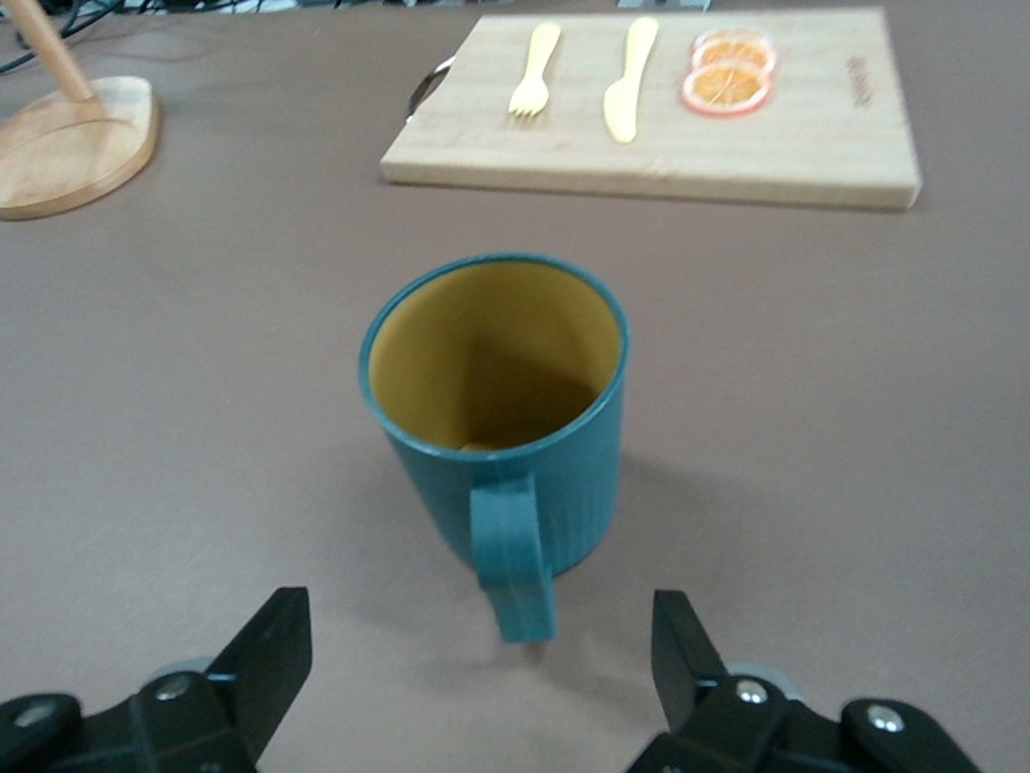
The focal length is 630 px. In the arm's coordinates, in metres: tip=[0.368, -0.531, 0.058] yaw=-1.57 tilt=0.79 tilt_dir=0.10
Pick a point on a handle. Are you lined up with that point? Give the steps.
Handle: pixel (517, 580)
Where the gripper would land if lowered vertically: (512, 696)
Error right in the image: about 0.011 m
Error up in the image: about 0.011 m
Image right, in the arm's axes = (cos(yaw), sin(yaw)) = (cos(-1.57), sin(-1.57)) = (0.001, -1.000)
Image up, in the arm's axes = (-sin(yaw), cos(yaw)) = (1.000, 0.001)
Move = error right * image right + error up * image up = 0.011 * (0.001, -1.000) + 0.011 * (1.000, 0.001) = (0.011, -0.011) m
Goal = tip + move = (0.368, -0.531) + (0.011, -0.011) = (0.379, -0.542) m
Distance to move = sqrt(0.011^2 + (-0.011)^2) = 0.016 m
Lined up (within 0.02 m)? 0.016 < 0.02, so yes
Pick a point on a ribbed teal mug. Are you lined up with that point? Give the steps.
Ribbed teal mug: pixel (491, 371)
Where the gripper would land if lowered vertically: (512, 696)
Error right in the image: about -0.003 m
Error up in the image: about 0.112 m
Image right, in the arm's axes = (cos(yaw), sin(yaw)) = (cos(-1.57), sin(-1.57)) = (0.001, -1.000)
Image up, in the arm's axes = (-sin(yaw), cos(yaw)) = (1.000, 0.001)
Move = error right * image right + error up * image up = -0.003 * (0.001, -1.000) + 0.112 * (1.000, 0.001) = (0.112, 0.003) m
Goal = tip + move = (0.368, -0.531) + (0.112, 0.003) = (0.480, -0.528) m
Distance to move = sqrt(0.112^2 + 0.003^2) = 0.112 m
Lined up (within 0.02 m)? 0.112 >= 0.02, so no
